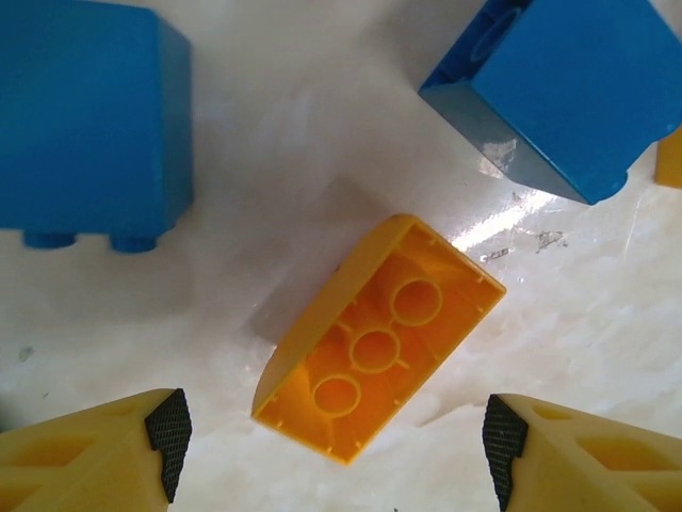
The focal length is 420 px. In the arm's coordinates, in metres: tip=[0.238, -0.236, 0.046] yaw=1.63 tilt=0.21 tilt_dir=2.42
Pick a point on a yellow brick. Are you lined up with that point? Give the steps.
Yellow brick: pixel (378, 336)
Where the gripper would land: (329, 377)
Error right in the image: about 0.013 m
Error up in the image: about 0.010 m
Image right, in the arm's axes = (cos(yaw), sin(yaw)) = (cos(1.63), sin(1.63)) = (-0.059, 0.998)
Image up, in the arm's axes = (-sin(yaw), cos(yaw)) = (-0.998, -0.059)
Move = error right * image right + error up * image up = 0.013 * (-0.059, 0.998) + 0.010 * (-0.998, -0.059) = (-0.011, 0.012) m
Goal = tip + move = (0.238, -0.236) + (-0.011, 0.012) = (0.227, -0.224) m
Distance to move = sqrt((-0.011)^2 + 0.012^2) = 0.016 m
Lined up (within 0.02 m)? 0.016 < 0.02, so yes
